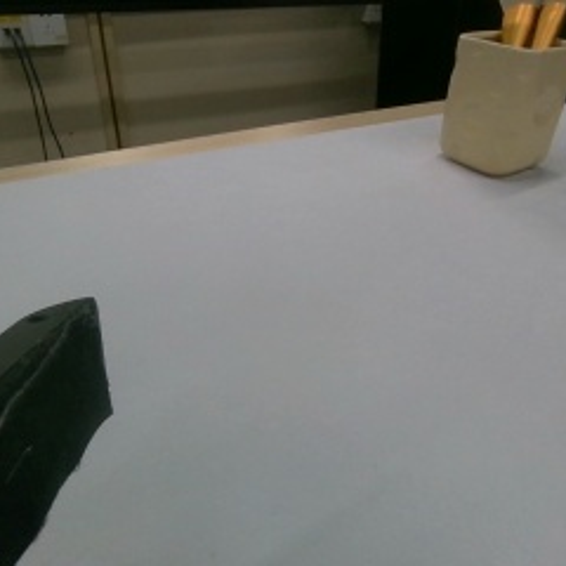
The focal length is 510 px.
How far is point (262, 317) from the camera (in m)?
0.286
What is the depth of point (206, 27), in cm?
149.8
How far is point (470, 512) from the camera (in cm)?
19.3
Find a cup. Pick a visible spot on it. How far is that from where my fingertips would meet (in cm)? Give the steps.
Where the fingertips would meet: pixel (336, 317), depth ≈ 11.4 cm
Cup: pixel (510, 86), depth ≈ 41.4 cm
Ahead = object depth − fingertip depth = 41.4 − 11.4 = 30.0 cm
Right of the fingertips ≈ 16.7 cm
Down from the fingertips ≈ -16.8 cm
Total distance = √(ahead² + right² + down²) = √(30.0² + 16.7² + (-16.8)²) = 38.2 cm
